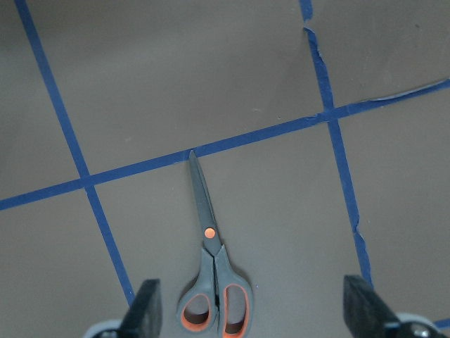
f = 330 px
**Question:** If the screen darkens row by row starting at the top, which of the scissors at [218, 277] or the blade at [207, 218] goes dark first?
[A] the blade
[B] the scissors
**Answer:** A

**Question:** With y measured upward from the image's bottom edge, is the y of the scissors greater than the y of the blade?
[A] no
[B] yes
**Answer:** A

